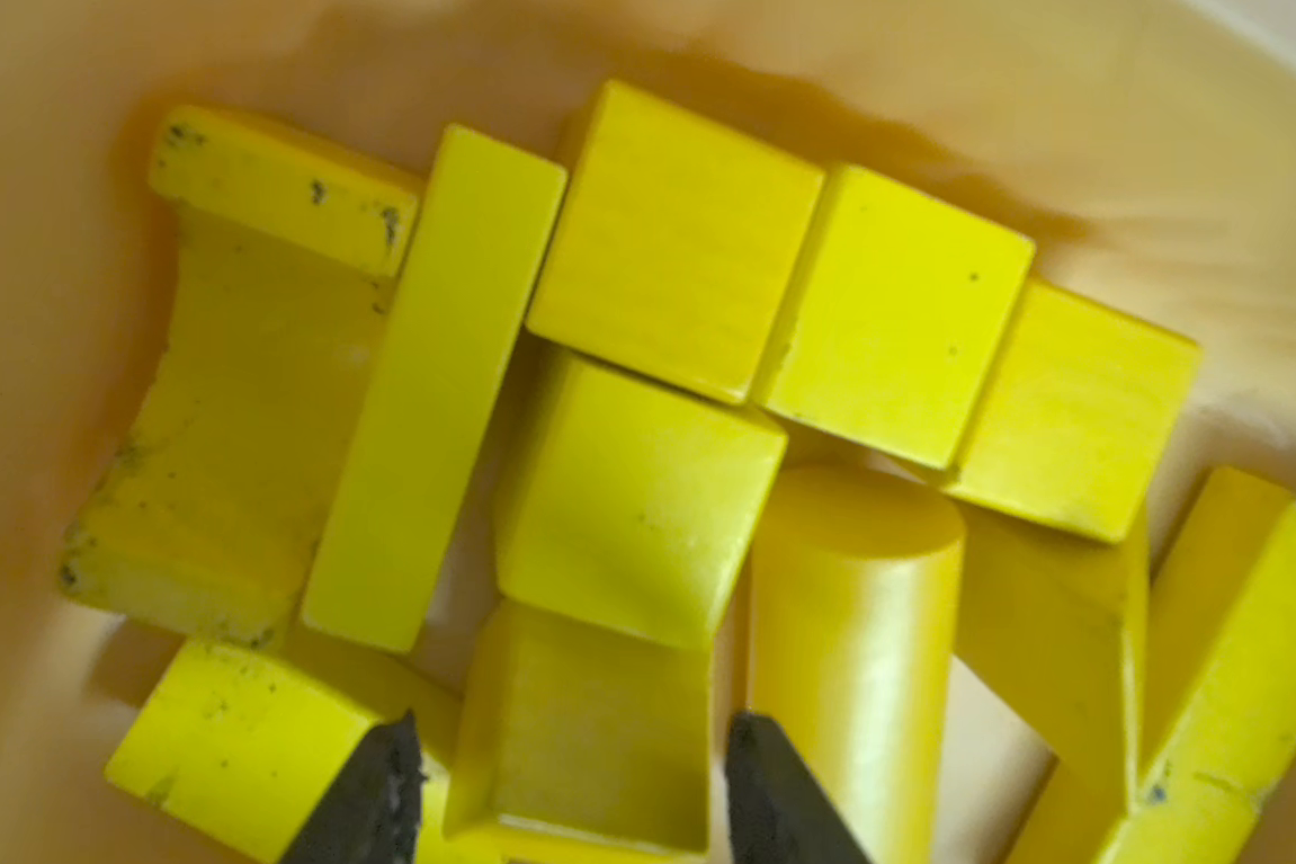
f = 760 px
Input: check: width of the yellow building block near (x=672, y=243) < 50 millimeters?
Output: Yep.
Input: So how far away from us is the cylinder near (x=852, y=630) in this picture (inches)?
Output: 4.1
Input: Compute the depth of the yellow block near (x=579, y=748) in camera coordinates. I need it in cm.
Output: 9.6
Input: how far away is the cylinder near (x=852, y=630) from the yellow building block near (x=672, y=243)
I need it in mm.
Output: 57
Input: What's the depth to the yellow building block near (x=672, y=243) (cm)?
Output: 9.1
